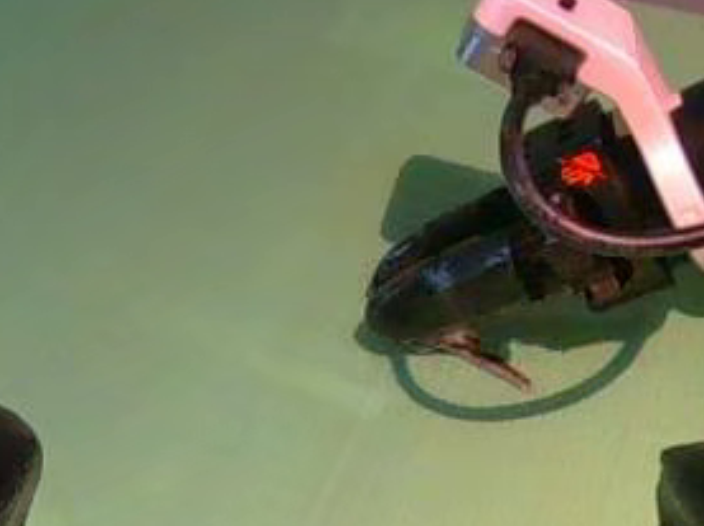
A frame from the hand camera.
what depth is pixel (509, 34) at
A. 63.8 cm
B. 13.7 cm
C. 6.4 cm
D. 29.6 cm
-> D. 29.6 cm
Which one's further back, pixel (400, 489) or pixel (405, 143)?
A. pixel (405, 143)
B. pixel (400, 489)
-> A. pixel (405, 143)
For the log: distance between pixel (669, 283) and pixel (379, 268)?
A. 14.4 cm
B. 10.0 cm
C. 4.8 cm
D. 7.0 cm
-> B. 10.0 cm
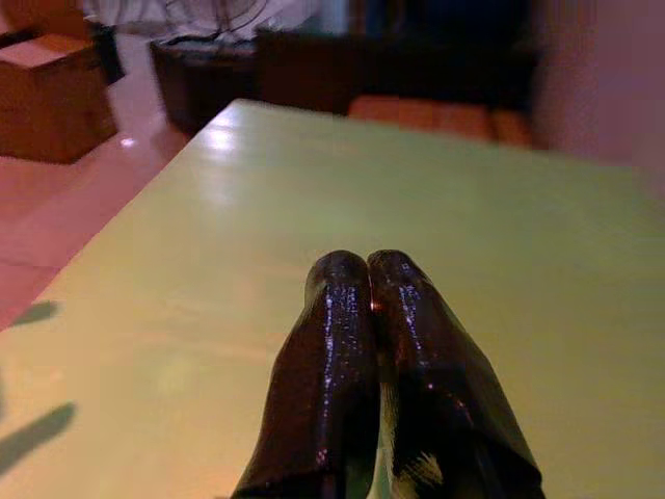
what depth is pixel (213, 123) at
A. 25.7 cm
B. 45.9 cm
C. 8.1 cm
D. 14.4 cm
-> B. 45.9 cm
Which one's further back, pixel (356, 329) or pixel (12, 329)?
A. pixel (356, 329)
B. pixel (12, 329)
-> B. pixel (12, 329)
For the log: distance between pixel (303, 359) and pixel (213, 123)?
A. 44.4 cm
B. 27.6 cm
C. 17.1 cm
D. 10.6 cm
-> A. 44.4 cm
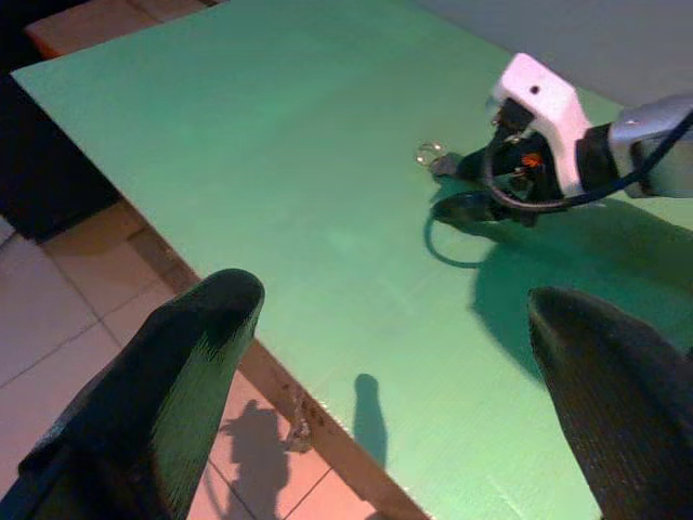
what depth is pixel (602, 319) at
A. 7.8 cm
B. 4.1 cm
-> A. 7.8 cm
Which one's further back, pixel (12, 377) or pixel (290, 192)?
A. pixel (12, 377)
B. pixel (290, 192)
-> A. pixel (12, 377)
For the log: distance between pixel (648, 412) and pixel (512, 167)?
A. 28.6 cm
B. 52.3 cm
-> A. 28.6 cm
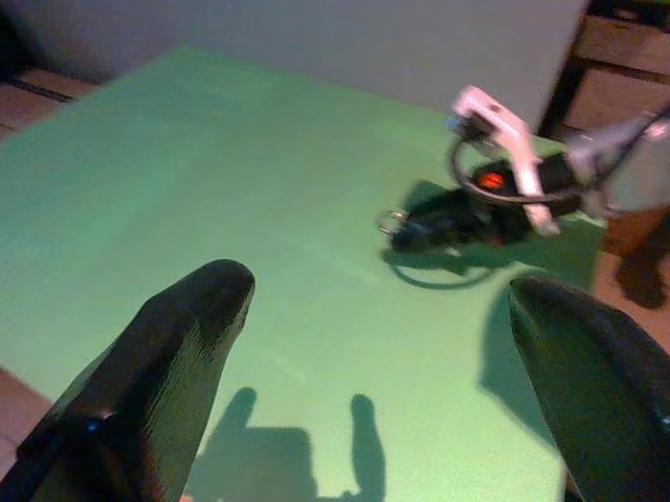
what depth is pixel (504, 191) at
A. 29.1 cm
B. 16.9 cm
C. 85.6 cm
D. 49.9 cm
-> A. 29.1 cm
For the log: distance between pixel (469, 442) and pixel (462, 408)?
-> 2.3 cm
